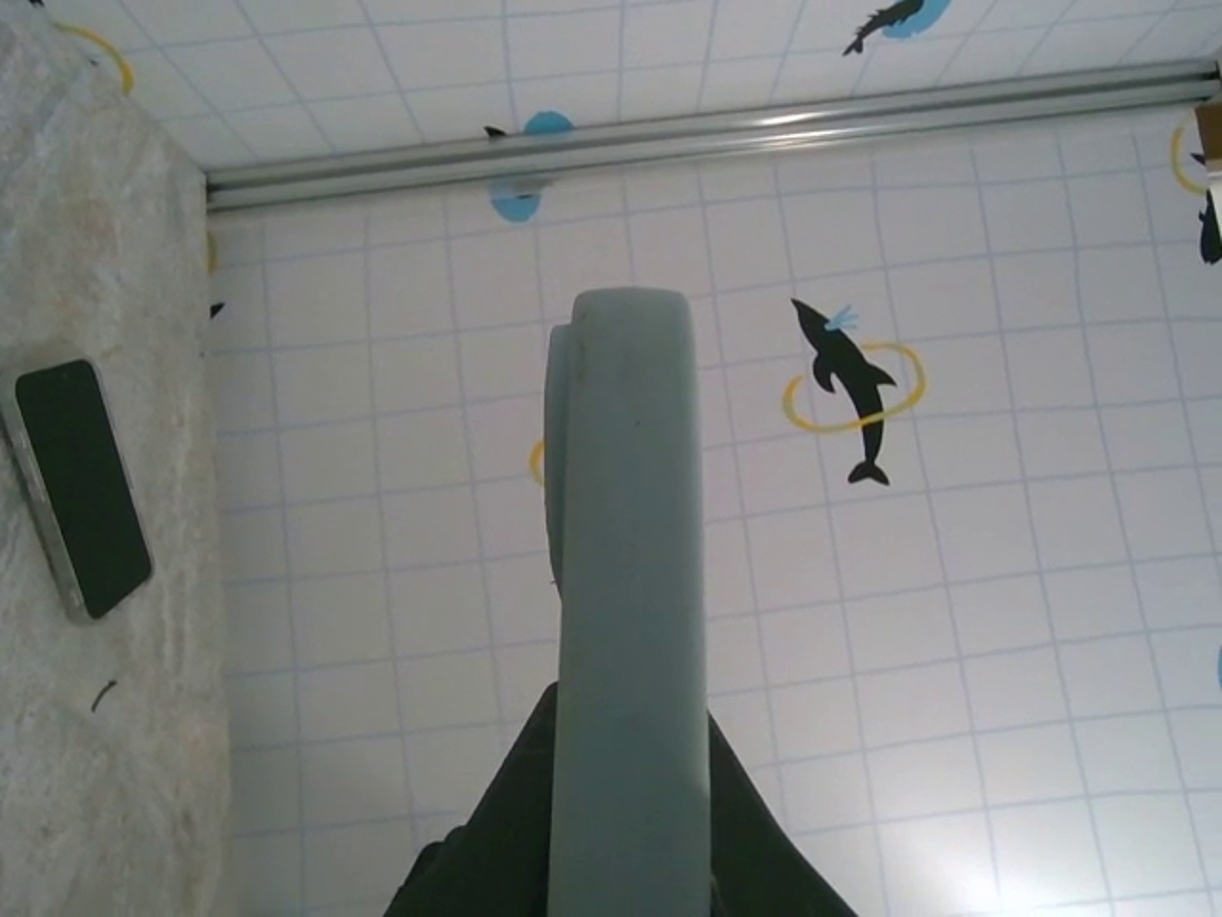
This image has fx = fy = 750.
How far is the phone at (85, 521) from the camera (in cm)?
43.0
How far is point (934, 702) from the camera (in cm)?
66.2
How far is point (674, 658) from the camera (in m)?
0.07
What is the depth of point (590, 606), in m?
0.07
